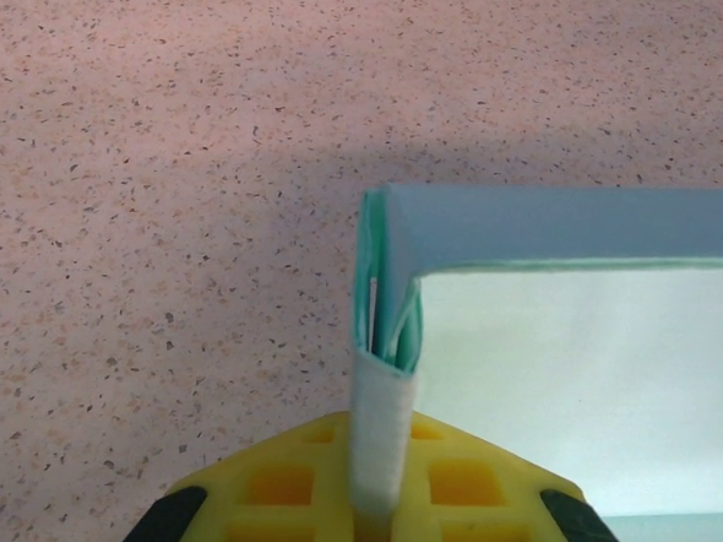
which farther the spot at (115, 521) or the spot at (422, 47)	the spot at (422, 47)
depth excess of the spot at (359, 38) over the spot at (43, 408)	10 cm
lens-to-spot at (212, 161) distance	23 cm
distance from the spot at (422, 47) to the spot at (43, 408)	26 cm
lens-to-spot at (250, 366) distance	19 cm
